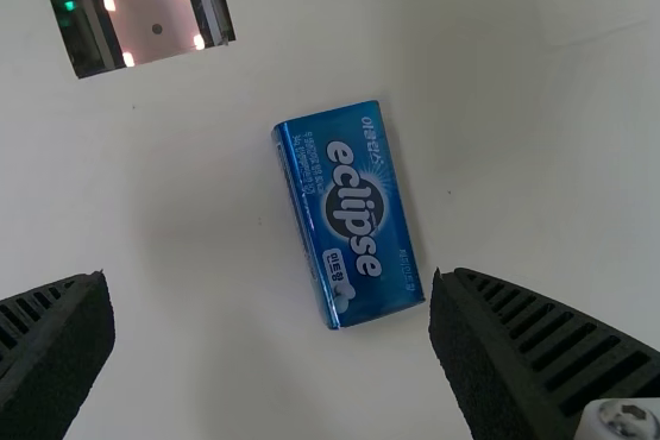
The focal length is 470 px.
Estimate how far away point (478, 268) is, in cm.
19.8
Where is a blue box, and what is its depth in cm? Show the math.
Position in the image: (334, 156)
Opposite edges: (323, 112), (373, 317)
Apparent span = √((373 - 323)² + (317 - 112)²) = 211 px
True span ≈ 7.6 cm
Depth = focal length · true span / apparent span = 470 · 7.6 / 211 = 16.9 cm
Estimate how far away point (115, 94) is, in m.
0.168
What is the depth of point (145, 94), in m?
0.170
